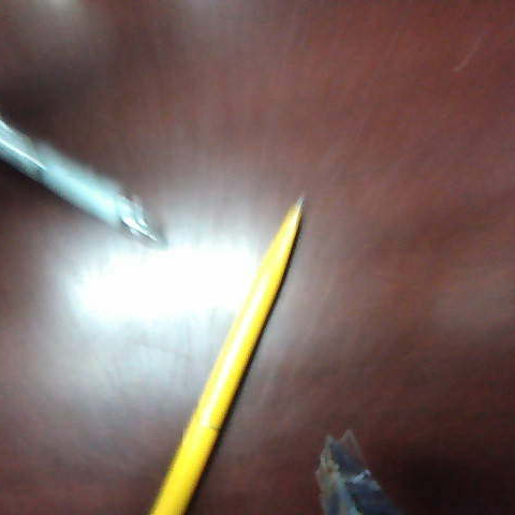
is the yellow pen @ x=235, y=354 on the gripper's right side yep
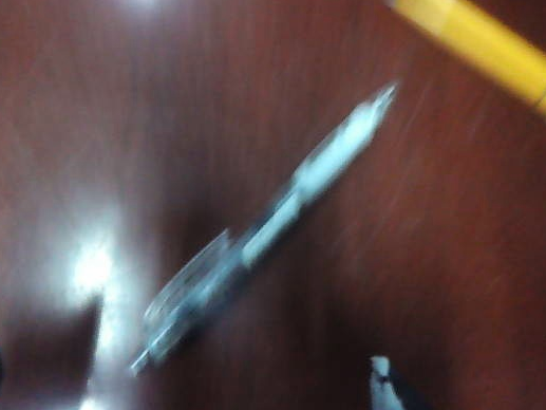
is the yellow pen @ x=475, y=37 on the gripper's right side yep
